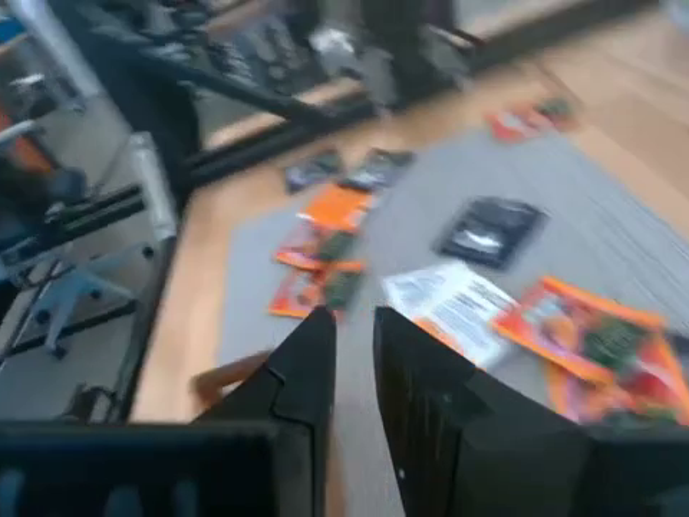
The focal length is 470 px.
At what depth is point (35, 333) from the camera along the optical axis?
212.7 centimetres

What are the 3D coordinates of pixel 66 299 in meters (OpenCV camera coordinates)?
(-1.366, 0.201, 2.181)

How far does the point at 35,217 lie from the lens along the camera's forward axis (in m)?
0.678

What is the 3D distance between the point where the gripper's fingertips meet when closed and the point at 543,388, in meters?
0.216

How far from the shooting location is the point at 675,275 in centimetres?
31.0

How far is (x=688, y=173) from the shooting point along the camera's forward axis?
37.0 centimetres

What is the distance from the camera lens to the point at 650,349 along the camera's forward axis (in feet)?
0.897

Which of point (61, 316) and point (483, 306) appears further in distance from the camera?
point (61, 316)

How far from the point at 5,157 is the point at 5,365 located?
1892mm

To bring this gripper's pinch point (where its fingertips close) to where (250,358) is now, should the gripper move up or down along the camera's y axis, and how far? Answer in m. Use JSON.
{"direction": "down", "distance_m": 0.045}

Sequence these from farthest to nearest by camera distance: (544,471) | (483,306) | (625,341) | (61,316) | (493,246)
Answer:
(61,316) > (493,246) > (483,306) > (625,341) > (544,471)

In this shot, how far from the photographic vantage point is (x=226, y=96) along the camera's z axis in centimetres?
59.6

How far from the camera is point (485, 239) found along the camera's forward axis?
387 mm

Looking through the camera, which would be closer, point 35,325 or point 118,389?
point 118,389

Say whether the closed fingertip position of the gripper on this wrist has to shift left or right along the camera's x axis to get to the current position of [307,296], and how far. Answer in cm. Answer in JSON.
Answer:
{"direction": "left", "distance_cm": 3.6}

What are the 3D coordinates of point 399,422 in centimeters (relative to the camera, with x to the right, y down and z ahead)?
(1.0, 3.0, 8.5)

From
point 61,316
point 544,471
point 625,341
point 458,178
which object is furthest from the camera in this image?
point 61,316

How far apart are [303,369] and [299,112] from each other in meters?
0.593

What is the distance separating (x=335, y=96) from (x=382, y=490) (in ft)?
1.936

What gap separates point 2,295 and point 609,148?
2807 mm

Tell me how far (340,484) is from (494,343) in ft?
0.432

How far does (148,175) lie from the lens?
0.602 m

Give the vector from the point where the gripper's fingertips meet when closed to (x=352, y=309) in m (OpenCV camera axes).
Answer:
(0.003, 0.024, 0.275)

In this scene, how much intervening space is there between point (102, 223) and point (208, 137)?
0.703 ft

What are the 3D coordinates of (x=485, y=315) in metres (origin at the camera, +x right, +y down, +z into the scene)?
(0.096, 0.039, 0.325)

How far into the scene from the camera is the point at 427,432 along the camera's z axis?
2.88 inches

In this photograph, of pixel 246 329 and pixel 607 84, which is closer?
pixel 246 329
